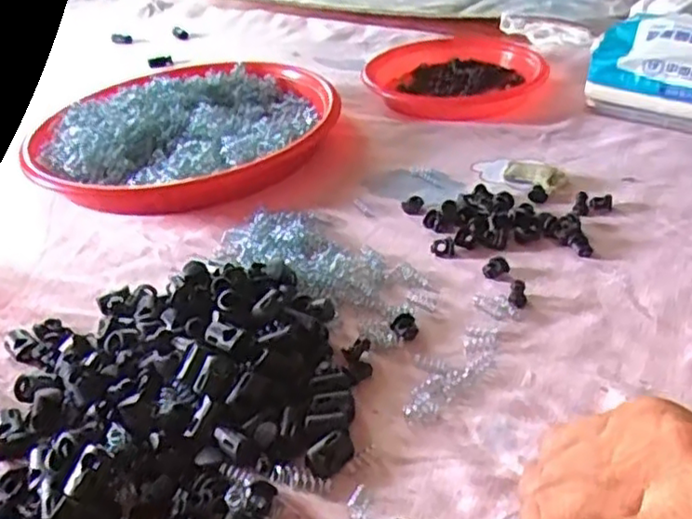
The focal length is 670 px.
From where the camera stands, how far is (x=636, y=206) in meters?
0.438

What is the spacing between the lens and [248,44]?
836 mm

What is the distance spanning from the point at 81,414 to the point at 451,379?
172 mm

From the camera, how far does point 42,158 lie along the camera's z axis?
52.6 centimetres

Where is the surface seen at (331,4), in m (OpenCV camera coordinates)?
(-0.021, -0.375, 0.981)

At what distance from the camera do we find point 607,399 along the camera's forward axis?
11.87 inches

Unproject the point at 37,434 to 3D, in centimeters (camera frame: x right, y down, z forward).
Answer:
(-14.2, 8.1, 30.8)

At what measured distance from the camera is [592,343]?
1.096 feet

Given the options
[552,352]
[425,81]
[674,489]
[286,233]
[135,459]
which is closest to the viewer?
[674,489]

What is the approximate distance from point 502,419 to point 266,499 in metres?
0.109

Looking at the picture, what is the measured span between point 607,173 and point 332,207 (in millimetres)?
201

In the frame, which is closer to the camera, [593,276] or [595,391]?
[595,391]

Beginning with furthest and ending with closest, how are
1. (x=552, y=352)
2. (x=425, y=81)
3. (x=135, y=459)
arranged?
(x=425, y=81)
(x=552, y=352)
(x=135, y=459)

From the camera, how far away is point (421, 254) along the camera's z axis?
0.413 m

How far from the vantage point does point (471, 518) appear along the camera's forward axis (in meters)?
0.260

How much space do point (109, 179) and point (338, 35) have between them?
41.1 cm

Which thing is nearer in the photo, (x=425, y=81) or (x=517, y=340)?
(x=517, y=340)

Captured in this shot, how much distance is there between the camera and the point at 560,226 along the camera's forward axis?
1.361 feet

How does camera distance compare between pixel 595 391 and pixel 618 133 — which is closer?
pixel 595 391

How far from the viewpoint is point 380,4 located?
0.965 meters

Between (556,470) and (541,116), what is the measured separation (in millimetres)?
427

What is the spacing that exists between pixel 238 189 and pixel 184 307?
0.464 feet

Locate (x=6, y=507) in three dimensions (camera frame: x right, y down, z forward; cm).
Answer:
(-14.0, 10.2, 27.5)
